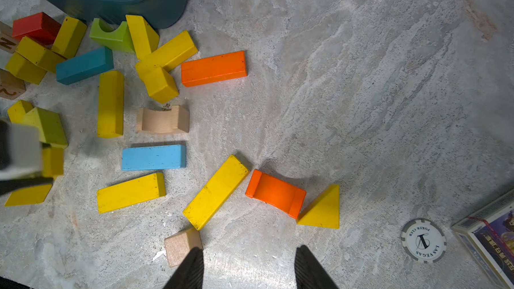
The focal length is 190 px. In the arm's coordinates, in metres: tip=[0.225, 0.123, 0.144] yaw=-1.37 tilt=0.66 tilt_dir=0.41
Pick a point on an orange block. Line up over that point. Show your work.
Orange block: pixel (269, 189)
Going straight down, the gripper lands at: (261, 214)
Gap right in the picture: about 0.010 m
Gap up in the picture: about 0.028 m
Picture right, in the arm's axes = (cos(yaw), sin(yaw)) = (cos(-1.37), sin(-1.37)) = (0.199, -0.980)
Picture up, in the arm's axes = (-sin(yaw), cos(yaw)) = (0.980, 0.199)
Move = gap right * picture right + gap up * picture up = 0.010 * (0.199, -0.980) + 0.028 * (0.980, 0.199) = (0.029, -0.004) m
Target = tip + move = (0.225, 0.123) + (0.029, -0.004) = (0.254, 0.119) m
Distance to move = sqrt(0.029^2 + (-0.004)^2) = 0.029 m
Lined up to begin with (within 0.02 m)? 0.029 >= 0.02, so no
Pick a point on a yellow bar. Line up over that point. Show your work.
Yellow bar: pixel (111, 80)
Going straight down, the gripper lands at: (261, 214)
Gap right in the picture: about -0.219 m
Gap up in the picture: about 0.172 m
Picture right, in the arm's axes = (cos(yaw), sin(yaw)) = (cos(-1.37), sin(-1.37)) = (0.199, -0.980)
Picture up, in the arm's axes = (-sin(yaw), cos(yaw)) = (0.980, 0.199)
Move = gap right * picture right + gap up * picture up = -0.219 * (0.199, -0.980) + 0.172 * (0.980, 0.199) = (0.125, 0.249) m
Target = tip + move = (0.225, 0.123) + (0.125, 0.249) = (0.350, 0.372) m
Distance to move = sqrt(0.125^2 + 0.249^2) = 0.279 m
Lined up to begin with (within 0.02 m)? 0.279 >= 0.02, so no
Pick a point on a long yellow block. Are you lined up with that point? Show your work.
Long yellow block: pixel (231, 174)
Going straight down, the gripper lands at: (261, 214)
Gap right in the picture: about -0.036 m
Gap up in the picture: about 0.044 m
Picture right, in the arm's axes = (cos(yaw), sin(yaw)) = (cos(-1.37), sin(-1.37)) = (0.199, -0.980)
Picture up, in the arm's axes = (-sin(yaw), cos(yaw)) = (0.980, 0.199)
Move = gap right * picture right + gap up * picture up = -0.036 * (0.199, -0.980) + 0.044 * (0.980, 0.199) = (0.036, 0.044) m
Target = tip + move = (0.225, 0.123) + (0.036, 0.044) = (0.261, 0.167) m
Distance to move = sqrt(0.036^2 + 0.044^2) = 0.057 m
Lined up (within 0.02 m)? 0.057 >= 0.02, so no
